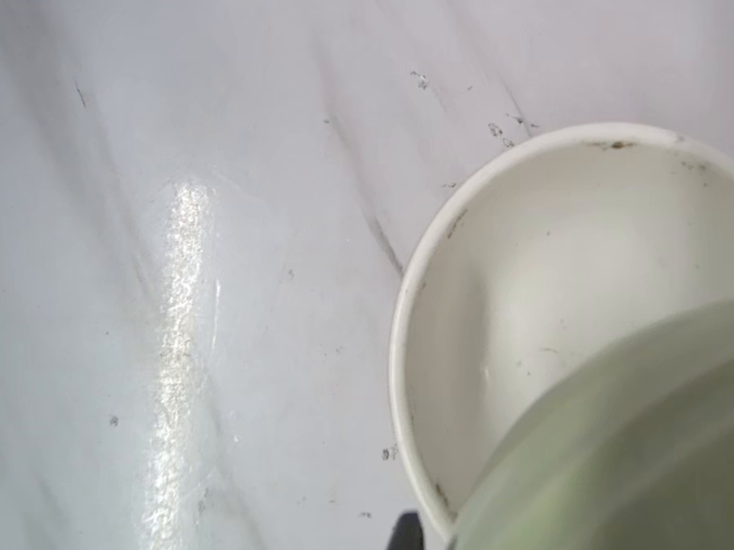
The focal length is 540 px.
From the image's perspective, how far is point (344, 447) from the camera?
0.208 meters

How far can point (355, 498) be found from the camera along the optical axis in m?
0.207

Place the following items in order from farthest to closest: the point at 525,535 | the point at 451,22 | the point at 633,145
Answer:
1. the point at 451,22
2. the point at 633,145
3. the point at 525,535

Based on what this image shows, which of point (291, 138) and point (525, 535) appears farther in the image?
point (291, 138)

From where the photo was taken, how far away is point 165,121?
0.716 feet

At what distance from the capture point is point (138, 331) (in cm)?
21.6

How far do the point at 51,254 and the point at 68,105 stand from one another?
0.175 feet

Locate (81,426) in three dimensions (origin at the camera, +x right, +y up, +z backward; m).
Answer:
(-0.100, -0.050, -0.217)

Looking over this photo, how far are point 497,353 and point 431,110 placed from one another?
9.2cm

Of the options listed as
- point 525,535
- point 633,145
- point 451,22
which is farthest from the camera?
point 451,22

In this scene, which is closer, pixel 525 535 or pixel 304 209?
pixel 525 535

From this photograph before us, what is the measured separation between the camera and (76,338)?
0.717ft

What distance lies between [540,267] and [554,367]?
36 millimetres

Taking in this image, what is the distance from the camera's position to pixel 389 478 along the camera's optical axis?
20.6cm

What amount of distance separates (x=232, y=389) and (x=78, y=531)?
6.9cm

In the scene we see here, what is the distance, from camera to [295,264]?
8.33 inches

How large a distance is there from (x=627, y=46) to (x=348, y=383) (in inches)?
6.58

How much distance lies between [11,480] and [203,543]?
0.233 feet

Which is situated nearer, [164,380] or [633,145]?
[633,145]

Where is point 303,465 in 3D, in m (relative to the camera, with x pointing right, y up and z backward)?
(-0.022, -0.065, -0.209)

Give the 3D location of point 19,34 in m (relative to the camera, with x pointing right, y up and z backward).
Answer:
(-0.131, 0.087, -0.225)

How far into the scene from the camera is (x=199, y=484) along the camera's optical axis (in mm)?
213

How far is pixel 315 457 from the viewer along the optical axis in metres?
0.209
